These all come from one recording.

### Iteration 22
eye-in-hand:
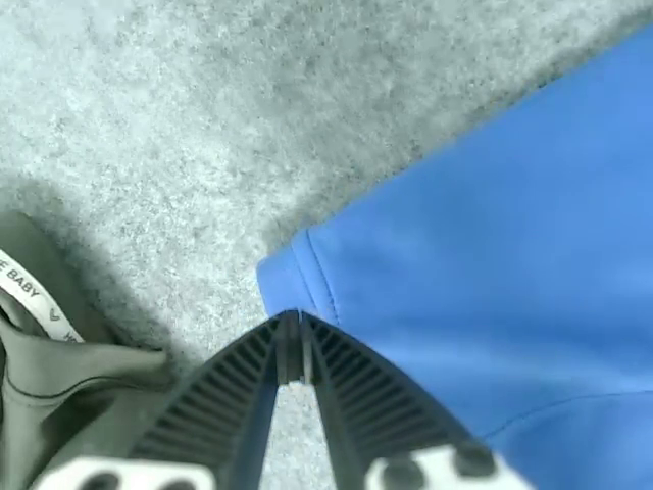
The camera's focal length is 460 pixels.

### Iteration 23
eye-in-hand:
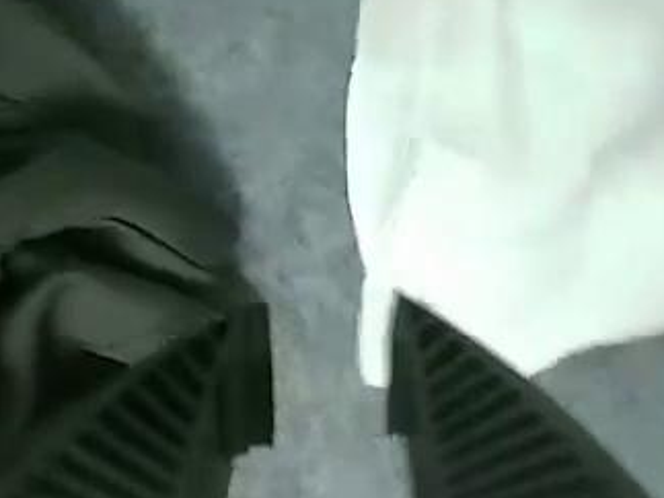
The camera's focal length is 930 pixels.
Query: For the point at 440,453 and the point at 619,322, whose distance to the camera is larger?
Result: the point at 619,322
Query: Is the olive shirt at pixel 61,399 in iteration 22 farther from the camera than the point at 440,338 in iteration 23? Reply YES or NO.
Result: YES
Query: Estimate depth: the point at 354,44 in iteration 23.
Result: approximately 18.7 cm
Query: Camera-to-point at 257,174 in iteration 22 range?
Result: approximately 17.2 cm
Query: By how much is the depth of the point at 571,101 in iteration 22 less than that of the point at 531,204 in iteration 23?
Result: 3.0 cm
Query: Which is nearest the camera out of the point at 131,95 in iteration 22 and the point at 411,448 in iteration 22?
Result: the point at 411,448 in iteration 22
